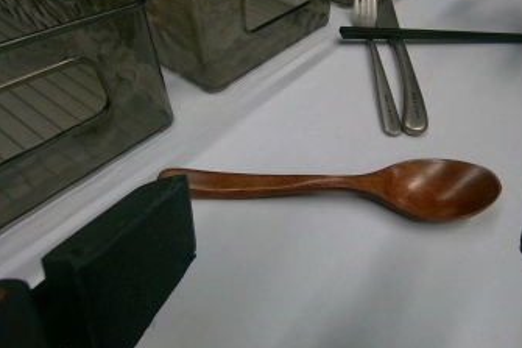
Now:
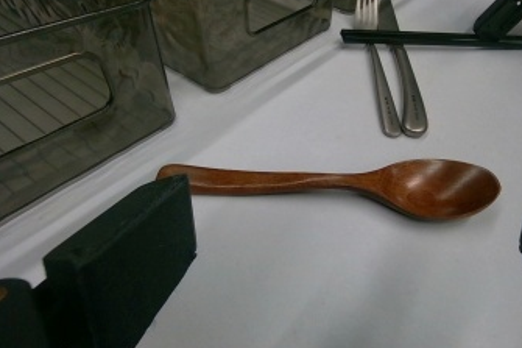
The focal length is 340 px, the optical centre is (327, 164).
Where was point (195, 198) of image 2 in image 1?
[195, 201]
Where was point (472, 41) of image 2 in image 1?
[473, 34]
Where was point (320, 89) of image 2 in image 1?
[319, 87]
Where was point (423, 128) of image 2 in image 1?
[423, 127]
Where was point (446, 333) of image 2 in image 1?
[447, 335]
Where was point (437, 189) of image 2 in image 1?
[437, 189]
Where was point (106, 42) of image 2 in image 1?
[102, 45]
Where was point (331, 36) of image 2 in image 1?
[329, 31]
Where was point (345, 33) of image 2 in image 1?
[343, 30]
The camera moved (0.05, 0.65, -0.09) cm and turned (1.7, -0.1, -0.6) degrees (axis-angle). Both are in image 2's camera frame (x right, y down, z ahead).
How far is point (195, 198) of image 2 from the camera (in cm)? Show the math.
In image 1: (195, 201)
Lens distortion: small
Without the rotation = (195, 201) rotated by (-1.7, 0.1, 0.6) degrees = (195, 210)
Disparity in y = 210 - 198 = 12 px
Pixels from centre = 210 - 164 = 46 px
Depth = (focal length · move down - pixels from centre · move ahead) / disparity = (340 · 0.65 - 46 · (-0.09)) / 12 = (221 - (-4.14)) / 12 = 225.14 / 12 = 18.8 cm
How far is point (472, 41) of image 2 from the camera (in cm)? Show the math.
In image 1: (473, 34)
Lens distortion: small
Without the rotation = (473, 34) rotated by (-1.7, 0.1, 0.6) degrees = (473, 47)
Disparity in y = 47 - 41 = 6 px, too small to triangulate
Estimated depth ≈ 32.6 cm
